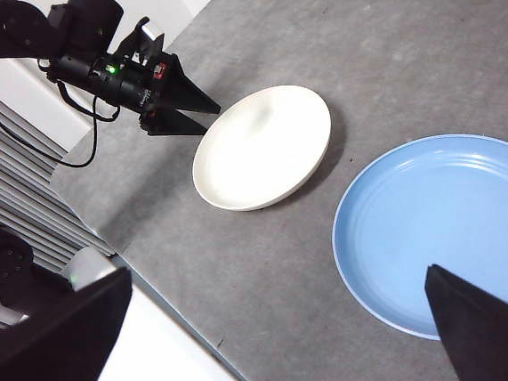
- the blue plate at [449, 231] horizontal offset from tool tip: Right: 0.156 m
- gripper tip distance to the white plate at [263, 148]: 0.424 m
- the blue plate at [449, 231] forward distance from tips along the tool axis: 0.222 m
